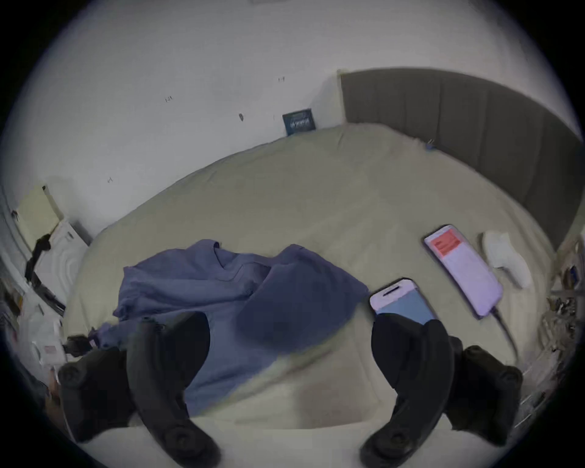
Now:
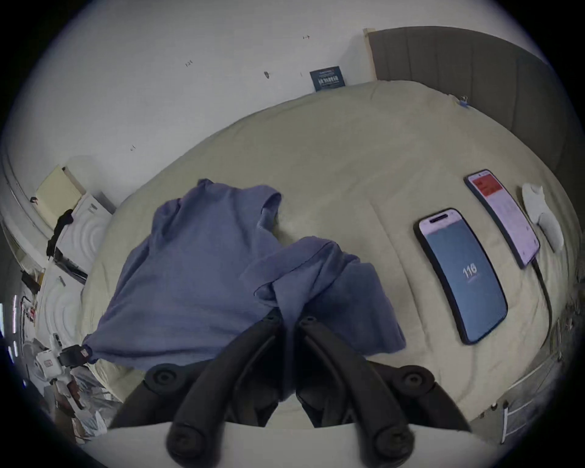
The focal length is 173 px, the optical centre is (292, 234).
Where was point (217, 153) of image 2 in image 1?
[189, 203]
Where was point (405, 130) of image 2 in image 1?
[367, 188]
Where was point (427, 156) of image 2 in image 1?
[387, 219]
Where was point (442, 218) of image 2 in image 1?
[394, 290]
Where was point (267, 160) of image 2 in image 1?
[234, 222]
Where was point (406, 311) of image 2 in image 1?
[354, 377]
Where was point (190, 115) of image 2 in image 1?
[166, 154]
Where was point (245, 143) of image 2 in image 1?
[215, 196]
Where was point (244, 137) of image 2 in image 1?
[215, 188]
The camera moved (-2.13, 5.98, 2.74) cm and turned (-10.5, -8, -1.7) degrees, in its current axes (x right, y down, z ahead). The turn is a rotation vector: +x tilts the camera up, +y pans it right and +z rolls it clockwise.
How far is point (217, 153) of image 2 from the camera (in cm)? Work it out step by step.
Match in image 1: (189, 203)
Lens distortion: too large to triangulate
Depth by eye ≈ 50.3 cm
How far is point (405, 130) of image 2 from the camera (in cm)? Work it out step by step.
Match in image 1: (367, 188)
Lens distortion: too large to triangulate
Depth by eye ≈ 25.5 cm
